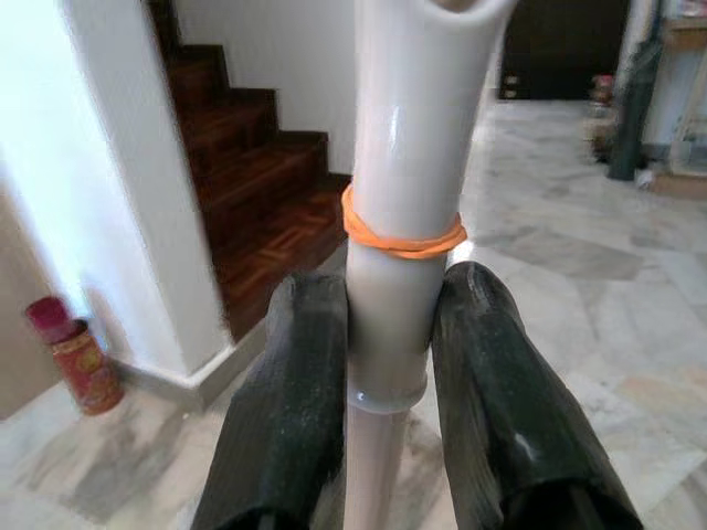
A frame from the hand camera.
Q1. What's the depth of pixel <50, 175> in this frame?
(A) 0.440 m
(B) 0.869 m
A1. (B) 0.869 m

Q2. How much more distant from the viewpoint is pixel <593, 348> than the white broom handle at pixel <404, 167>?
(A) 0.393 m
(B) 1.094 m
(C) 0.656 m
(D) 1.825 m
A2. (B) 1.094 m

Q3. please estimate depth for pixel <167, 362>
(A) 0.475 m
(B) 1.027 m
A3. (B) 1.027 m

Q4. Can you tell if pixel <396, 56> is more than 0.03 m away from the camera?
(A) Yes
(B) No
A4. (A) Yes

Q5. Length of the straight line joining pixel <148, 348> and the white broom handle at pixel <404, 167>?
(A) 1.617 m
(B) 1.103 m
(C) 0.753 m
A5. (B) 1.103 m

